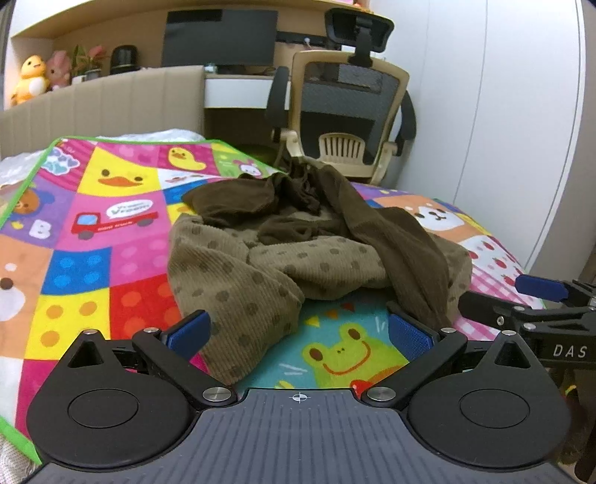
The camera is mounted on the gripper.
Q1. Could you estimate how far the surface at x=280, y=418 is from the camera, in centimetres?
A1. Roughly 5.3 centimetres

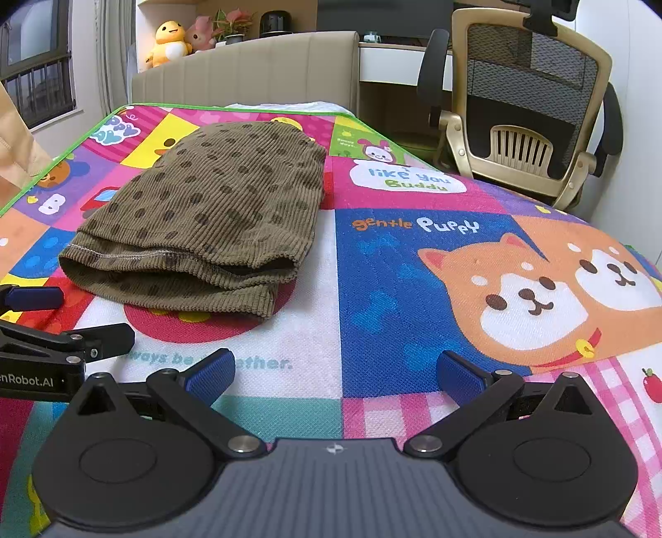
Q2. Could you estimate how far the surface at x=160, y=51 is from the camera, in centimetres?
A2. Roughly 132.6 centimetres

